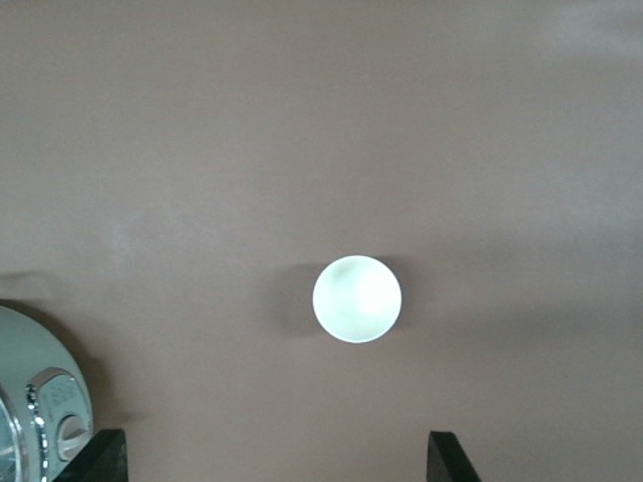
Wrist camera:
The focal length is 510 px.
* **sensor-to-point (202,435) distance:** 21.2in
* **sensor-to-point (481,119) distance:** 21.1in
* **sensor-to-point (148,412) distance:** 21.2in
* **sensor-to-point (501,246) distance:** 21.0in
* **sensor-to-point (424,218) distance:** 21.1in
* **sensor-to-point (541,406) distance:** 20.9in
* **measured depth of point (27,207):** 21.3in
* **distance between point (541,406) and point (148,412):** 16.5in
